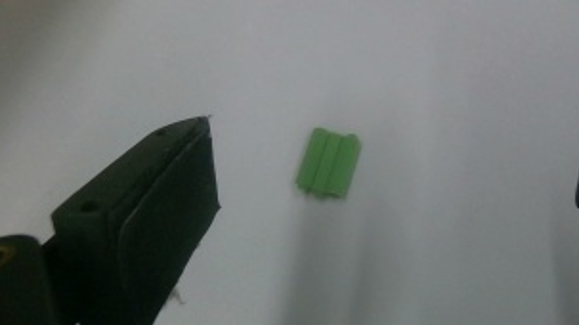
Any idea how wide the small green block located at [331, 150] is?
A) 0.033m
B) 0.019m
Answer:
B)
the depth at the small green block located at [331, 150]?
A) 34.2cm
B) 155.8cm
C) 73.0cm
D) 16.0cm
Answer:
D)
